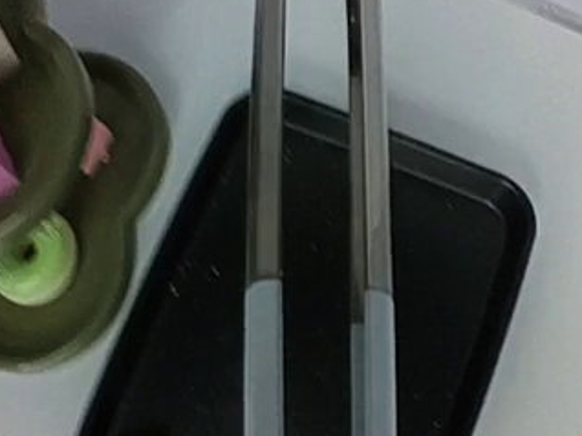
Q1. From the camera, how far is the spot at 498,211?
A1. 45.3 cm

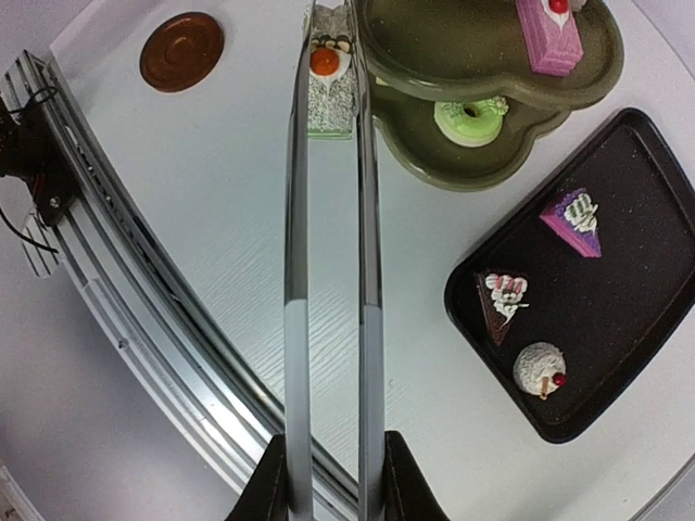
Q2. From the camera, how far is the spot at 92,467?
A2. 37.4 cm

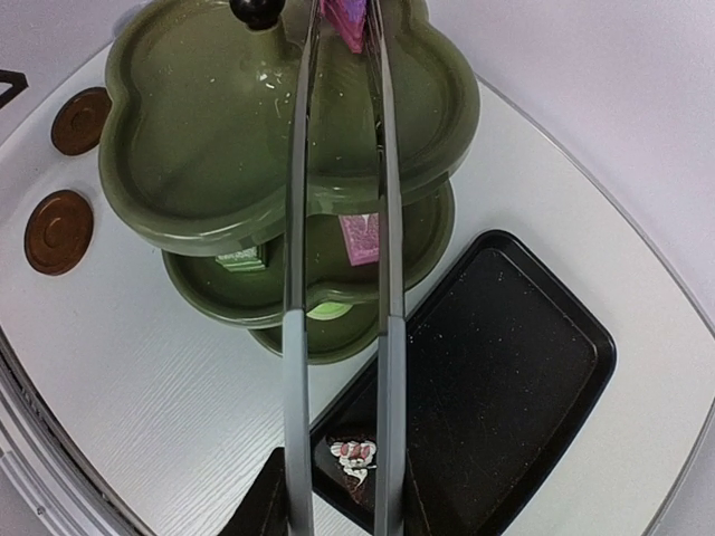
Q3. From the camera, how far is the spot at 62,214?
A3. 38.3 cm

